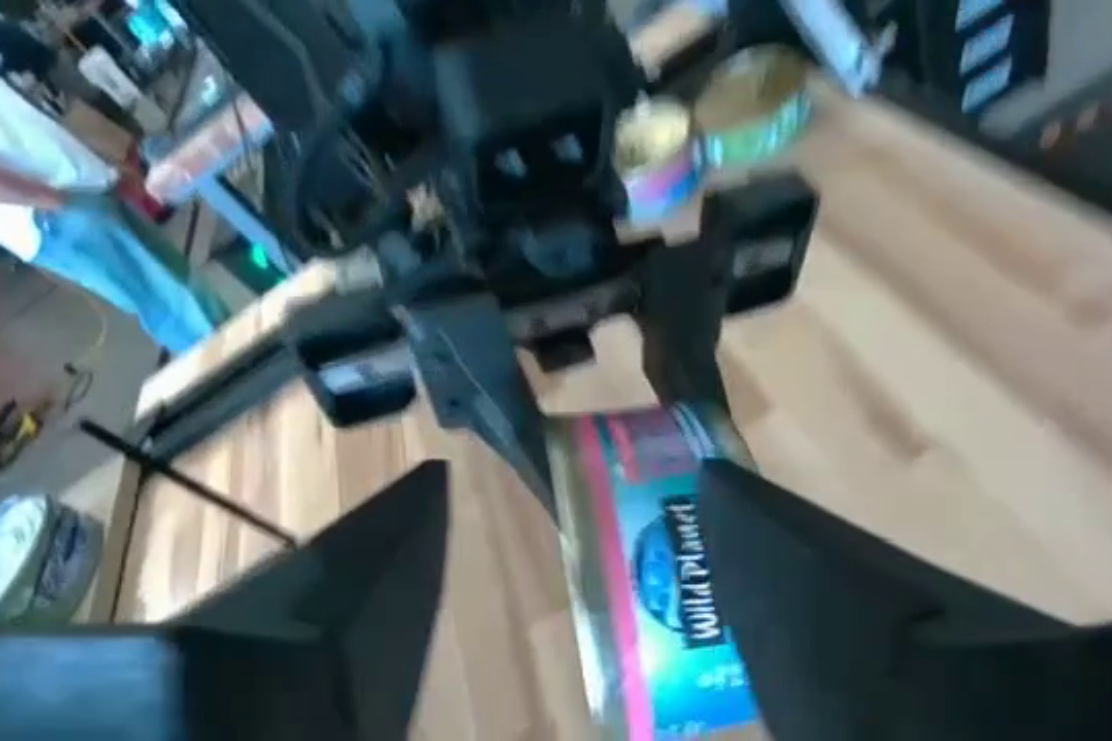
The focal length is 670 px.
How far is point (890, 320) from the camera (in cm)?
35.8
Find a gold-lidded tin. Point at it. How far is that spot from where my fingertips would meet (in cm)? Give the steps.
Where the fingertips would meet: pixel (583, 493), depth ≈ 11.0 cm
Gold-lidded tin: pixel (752, 106), depth ≈ 47.7 cm
Ahead = object depth − fingertip depth = 47.7 − 11.0 = 36.7 cm
Right of the fingertips ≈ 15.6 cm
Down from the fingertips ≈ -21.4 cm
Straight-line distance = √(ahead² + right² + down²) = √(36.7² + 15.6² + (-21.4)²) = 45.3 cm
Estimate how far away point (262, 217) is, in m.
1.697
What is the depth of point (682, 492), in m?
0.156
